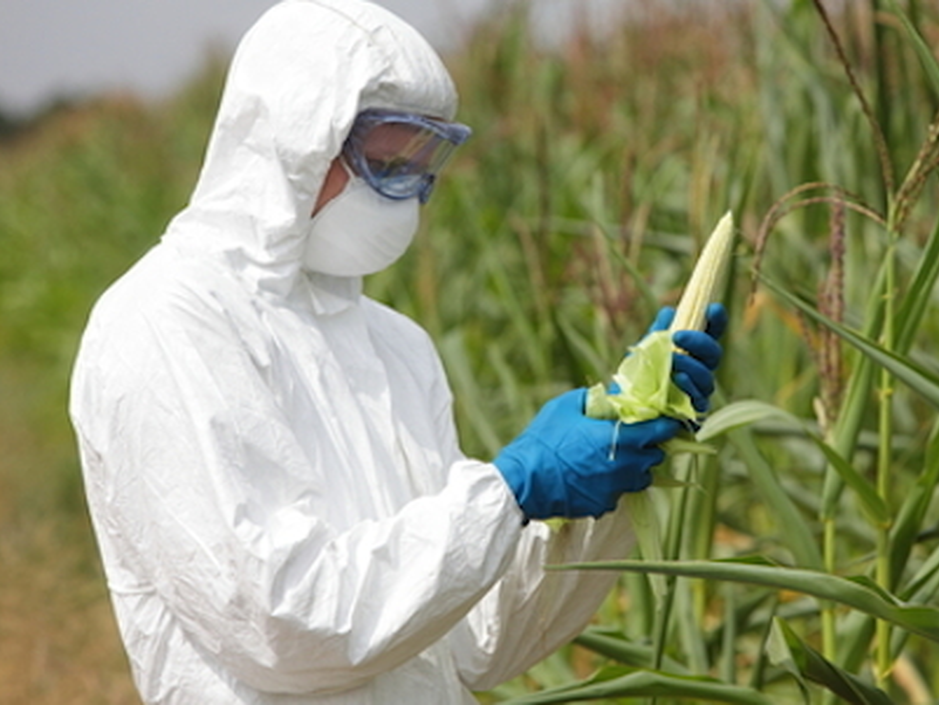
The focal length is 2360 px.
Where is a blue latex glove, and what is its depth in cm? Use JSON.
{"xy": [579, 460], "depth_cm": 219.0}
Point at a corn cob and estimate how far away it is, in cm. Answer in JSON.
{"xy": [659, 347], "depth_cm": 216.8}
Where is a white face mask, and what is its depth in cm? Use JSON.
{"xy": [359, 233], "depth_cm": 232.1}
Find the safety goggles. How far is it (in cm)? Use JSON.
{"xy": [401, 151], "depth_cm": 232.2}
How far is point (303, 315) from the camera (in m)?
2.335
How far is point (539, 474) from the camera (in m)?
2.195
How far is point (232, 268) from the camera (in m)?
2.284
